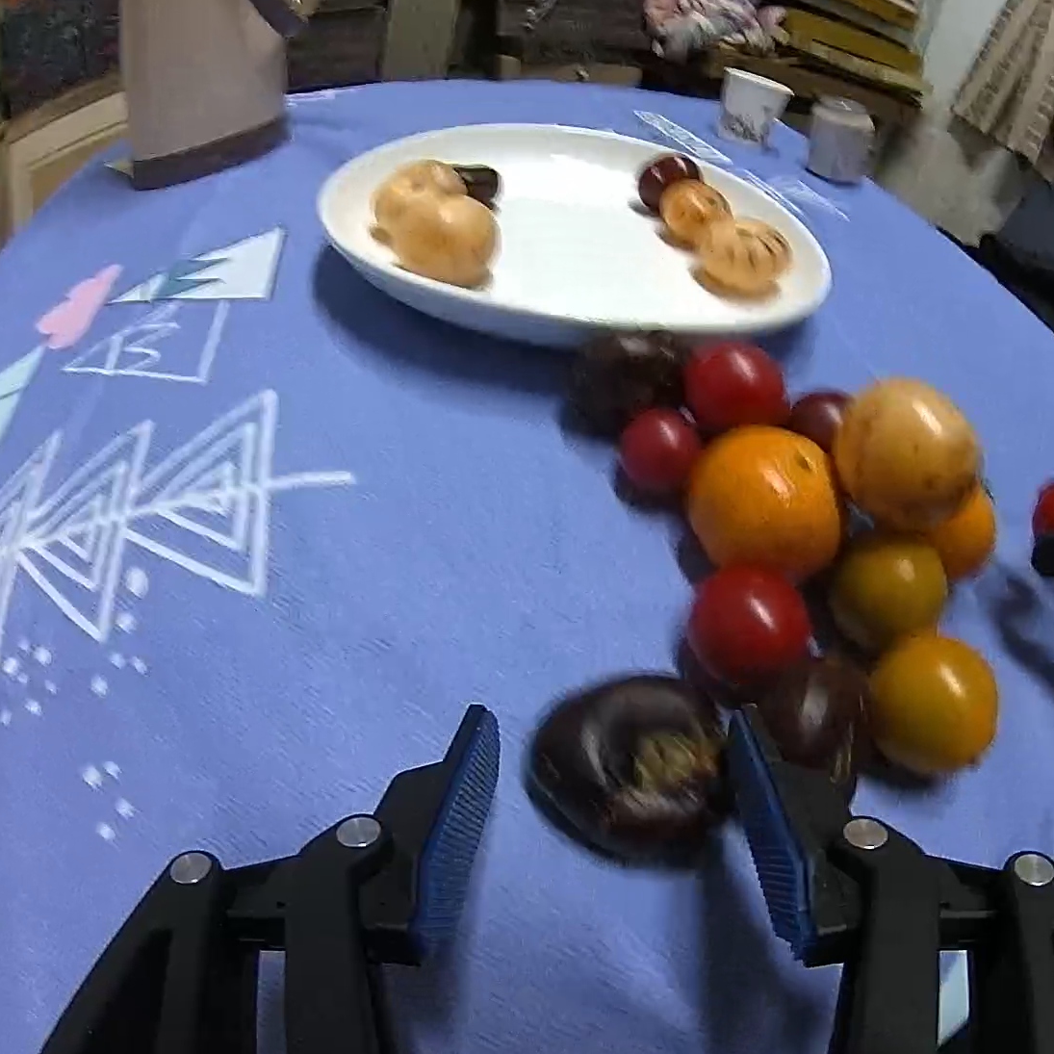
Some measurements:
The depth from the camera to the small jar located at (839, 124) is 17.3 in.
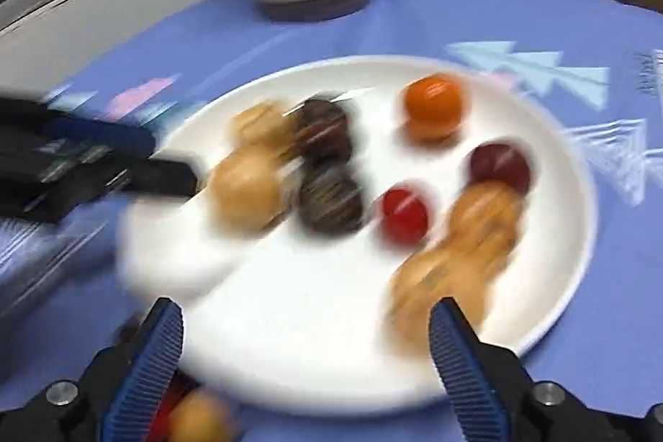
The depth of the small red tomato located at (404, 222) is 8.3 in.
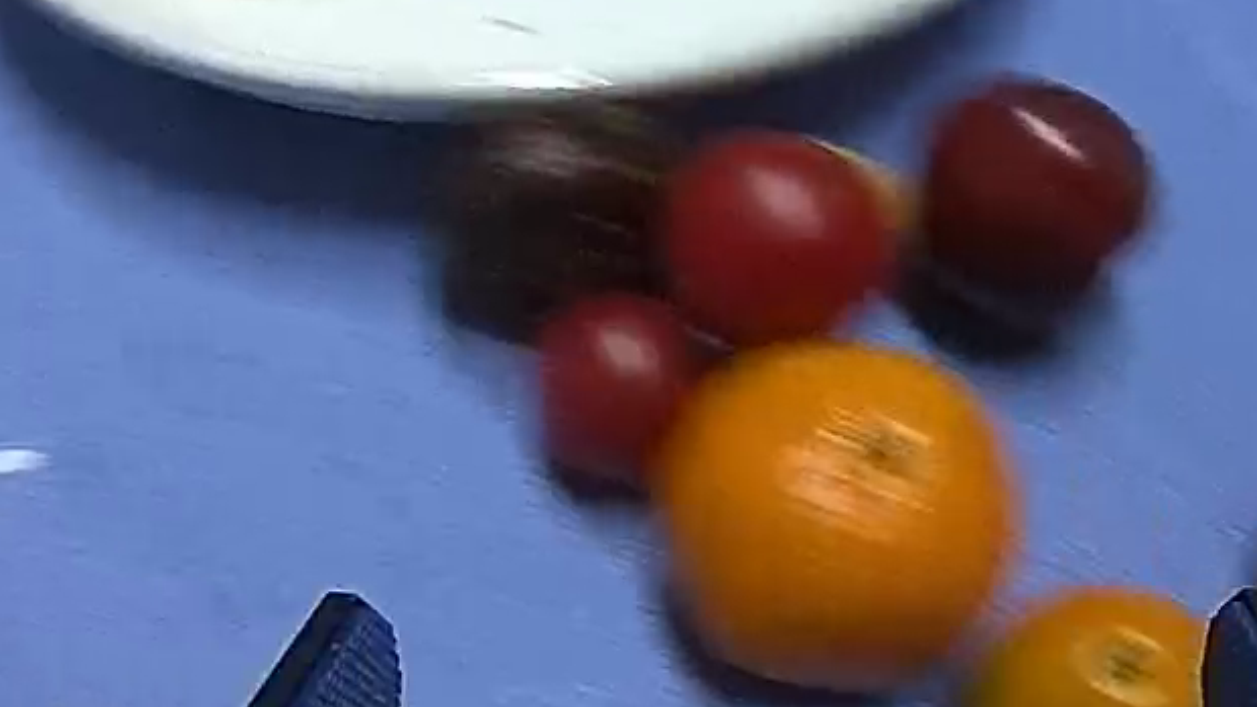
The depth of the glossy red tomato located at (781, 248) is 6.5 in.
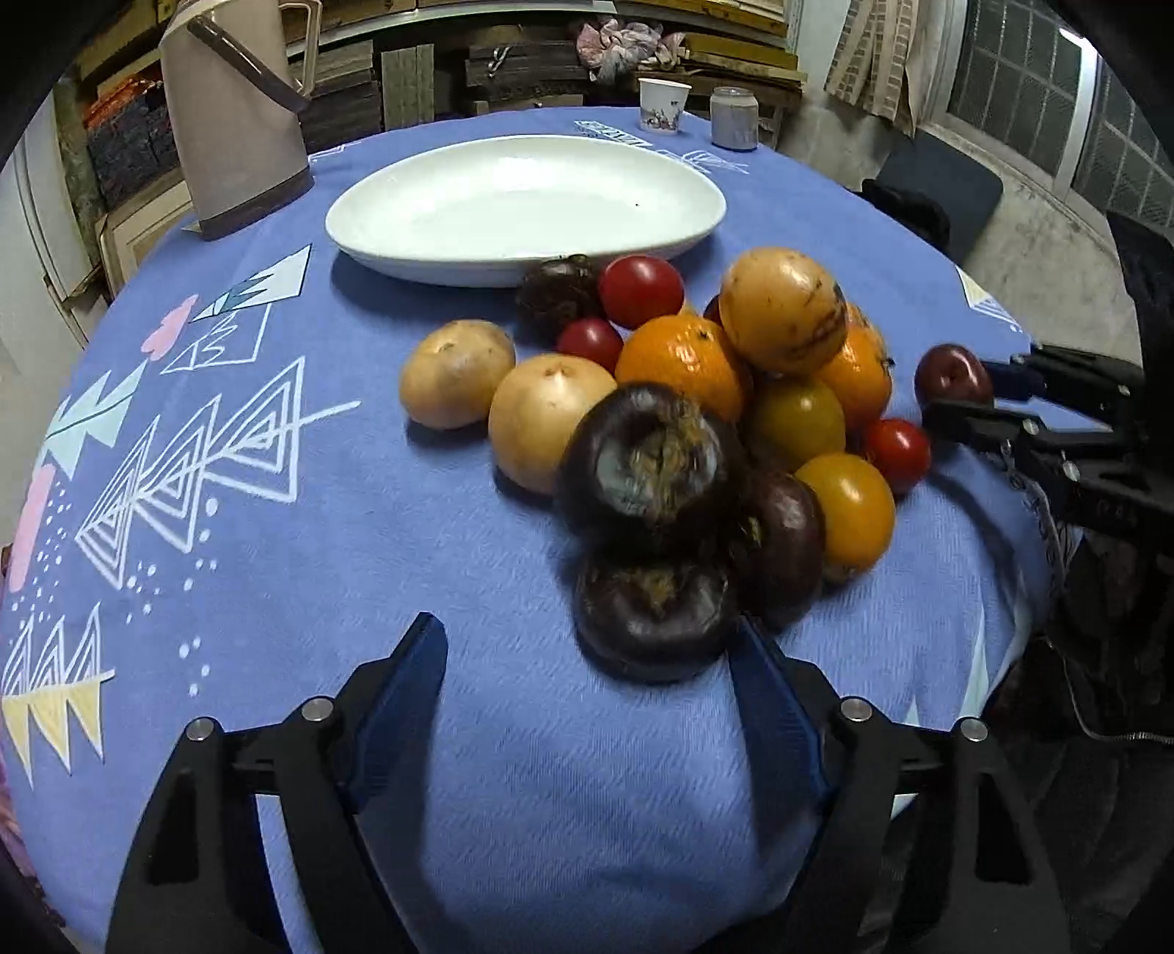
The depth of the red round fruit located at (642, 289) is 5.9 in.
